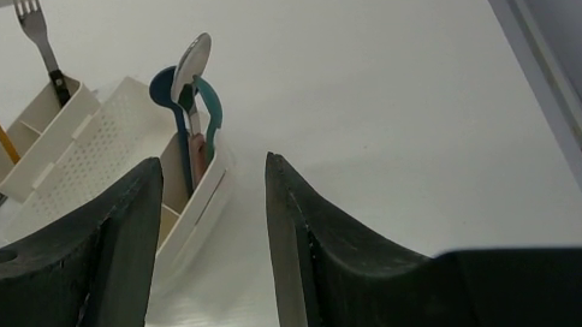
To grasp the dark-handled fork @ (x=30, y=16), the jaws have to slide left.
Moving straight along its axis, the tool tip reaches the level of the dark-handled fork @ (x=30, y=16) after 27 cm.
